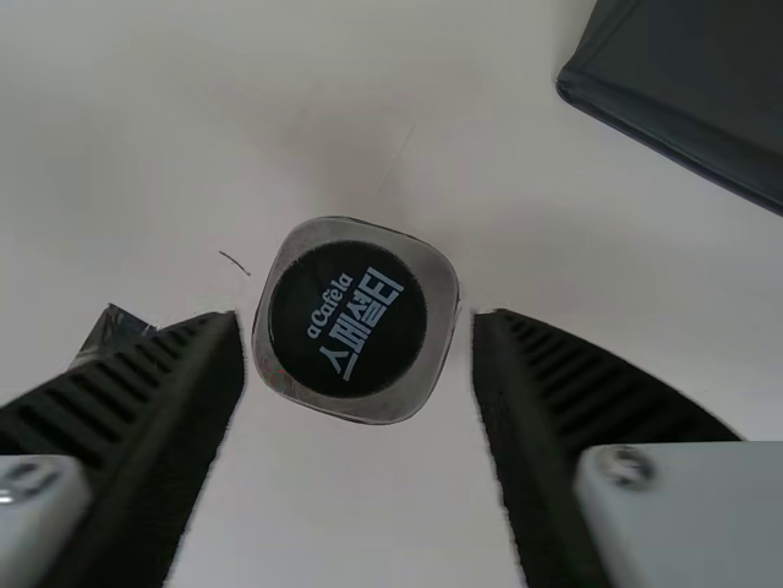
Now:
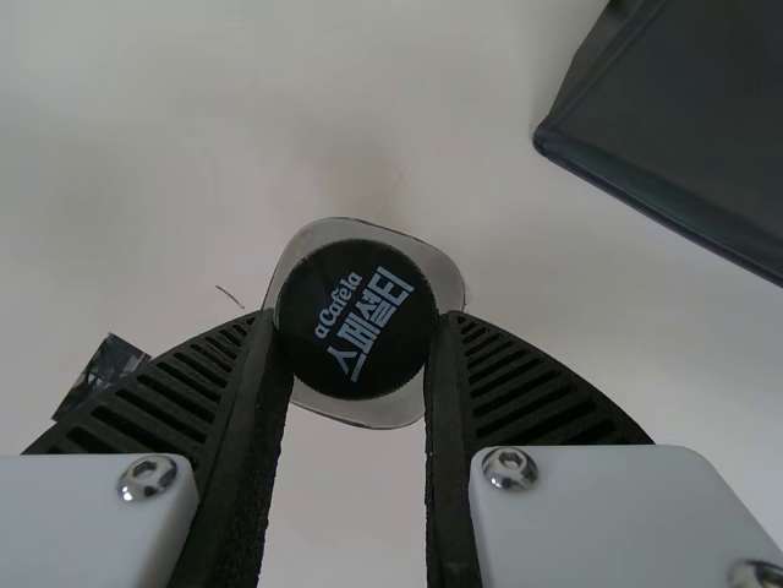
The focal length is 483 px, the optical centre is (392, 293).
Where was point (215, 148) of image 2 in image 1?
[214, 105]
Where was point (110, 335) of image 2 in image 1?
[111, 305]
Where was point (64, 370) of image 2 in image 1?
[65, 344]
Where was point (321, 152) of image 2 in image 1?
[326, 106]
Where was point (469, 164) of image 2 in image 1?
[486, 115]
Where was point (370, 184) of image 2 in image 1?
[380, 139]
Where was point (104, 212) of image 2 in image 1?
[99, 177]
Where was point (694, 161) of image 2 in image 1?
[740, 96]
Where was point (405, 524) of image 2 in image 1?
[426, 497]
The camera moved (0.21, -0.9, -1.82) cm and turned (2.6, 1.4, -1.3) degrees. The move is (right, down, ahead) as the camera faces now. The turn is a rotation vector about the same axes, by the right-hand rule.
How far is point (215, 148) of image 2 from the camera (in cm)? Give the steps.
In image 1: (214, 105)
Lens distortion: small
With the camera's turn undone = (214, 105) rotated by (-2.6, -1.4, 1.3) degrees = (208, 124)
Shift in y = 124 - 148 = -24 px
Pixels from centre = 124 - 293 = -169 px
Depth = (focal length · move down - pixels from centre · move ahead) / shift = (483 · (-0.9) - (-169) · (-1.82)) / (-24) = (-434.7 - 307.58) / (-24) = -742.28 / (-24) = 30.9 cm
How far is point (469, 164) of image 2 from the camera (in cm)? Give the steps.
In image 1: (486, 115)
Lens distortion: small
With the camera's turn undone = (486, 115) rotated by (-2.6, -1.4, 1.3) degrees = (476, 142)
Shift in y = 142 - 164 = -22 px
Pixels from centre = 142 - 293 = -151 px
Depth = (focal length · move down - pixels from centre · move ahead) / shift = (483 · (-0.9) - (-151) · (-1.82)) / (-22) = (-434.7 - 274.82) / (-22) = -709.52 / (-22) = 32.3 cm
